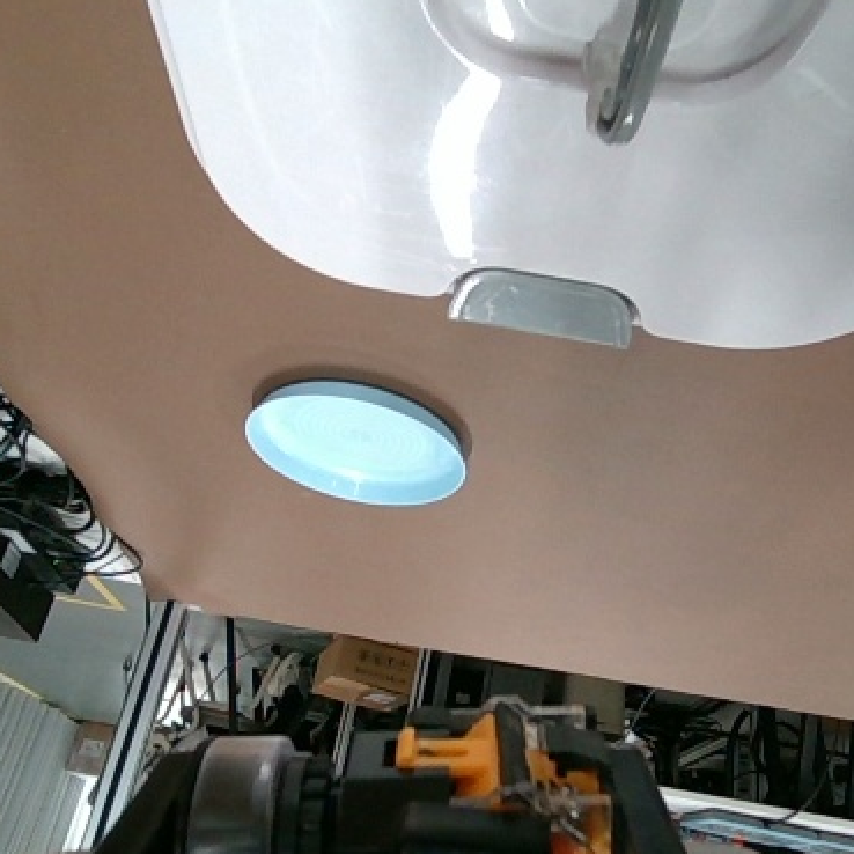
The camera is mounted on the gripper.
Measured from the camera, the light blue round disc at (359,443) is 75.0 centimeters away.
